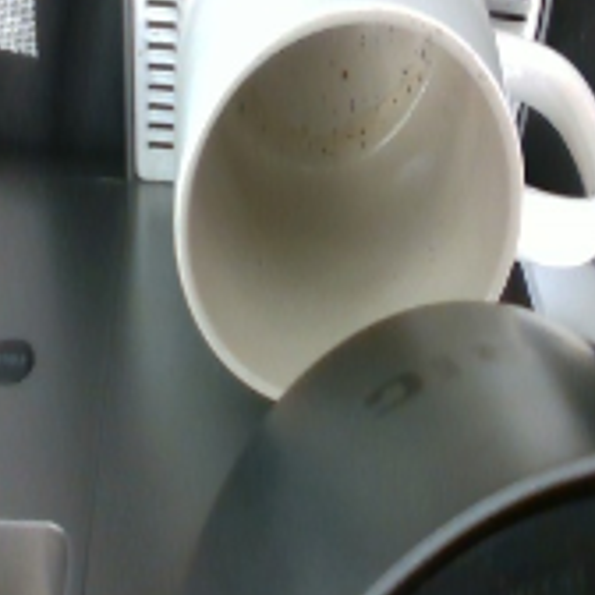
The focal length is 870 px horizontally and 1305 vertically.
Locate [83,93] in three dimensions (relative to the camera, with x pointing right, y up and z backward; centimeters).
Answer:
(-8.2, 5.2, -33.5)

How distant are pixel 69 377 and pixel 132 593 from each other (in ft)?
0.200

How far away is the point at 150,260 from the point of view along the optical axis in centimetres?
31.0

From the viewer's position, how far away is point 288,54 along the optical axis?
0.990 ft

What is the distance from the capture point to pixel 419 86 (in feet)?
1.007

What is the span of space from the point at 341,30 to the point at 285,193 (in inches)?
1.68

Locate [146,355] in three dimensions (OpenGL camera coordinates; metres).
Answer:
(-0.049, -0.013, -0.284)

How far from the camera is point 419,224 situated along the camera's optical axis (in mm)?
287

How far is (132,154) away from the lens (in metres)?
0.333

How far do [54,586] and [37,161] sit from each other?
12.5 centimetres

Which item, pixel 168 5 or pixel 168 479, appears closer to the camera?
pixel 168 479

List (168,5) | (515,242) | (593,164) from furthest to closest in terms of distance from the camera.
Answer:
1. (168,5)
2. (593,164)
3. (515,242)

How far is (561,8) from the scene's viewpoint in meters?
0.332

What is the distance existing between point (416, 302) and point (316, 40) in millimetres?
74

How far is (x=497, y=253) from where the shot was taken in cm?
24.5

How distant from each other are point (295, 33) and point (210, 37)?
36 mm

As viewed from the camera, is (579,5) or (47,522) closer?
(47,522)

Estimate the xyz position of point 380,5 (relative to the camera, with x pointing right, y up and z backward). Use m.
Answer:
(0.020, 0.047, -0.208)

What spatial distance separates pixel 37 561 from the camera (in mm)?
251

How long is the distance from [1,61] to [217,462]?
144 millimetres

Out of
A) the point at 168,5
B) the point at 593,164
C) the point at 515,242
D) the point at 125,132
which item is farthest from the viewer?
the point at 125,132

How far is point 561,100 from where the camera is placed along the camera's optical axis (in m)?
0.283

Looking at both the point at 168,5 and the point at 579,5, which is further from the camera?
the point at 579,5
